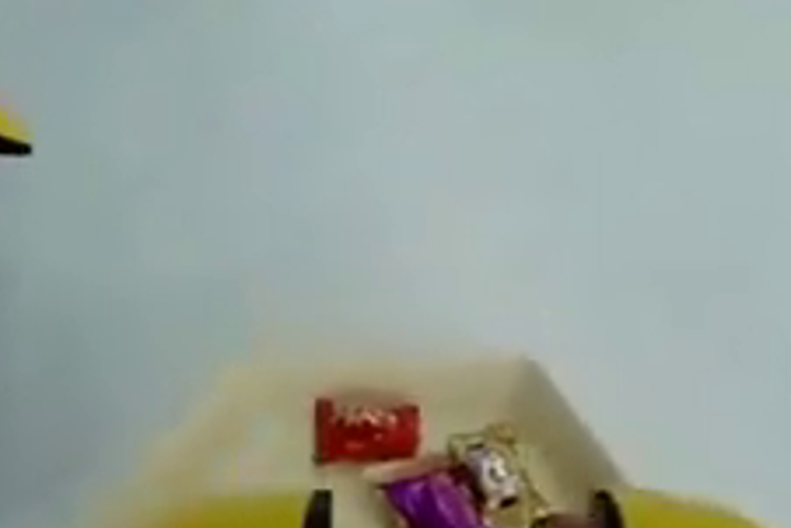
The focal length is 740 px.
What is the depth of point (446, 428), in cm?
28.3
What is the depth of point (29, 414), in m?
0.274
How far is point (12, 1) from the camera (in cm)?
52.0
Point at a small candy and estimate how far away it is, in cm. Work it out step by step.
Pixel: (355, 424)
Opposite edges: (316, 428), (418, 428)
Span in pixels = 418 - 316 = 102 px
Actual span ≈ 4.0 cm
Distance from the camera = focal length × actual span / span in pixels = 740 × 4.0 / 102 = 29.0 cm
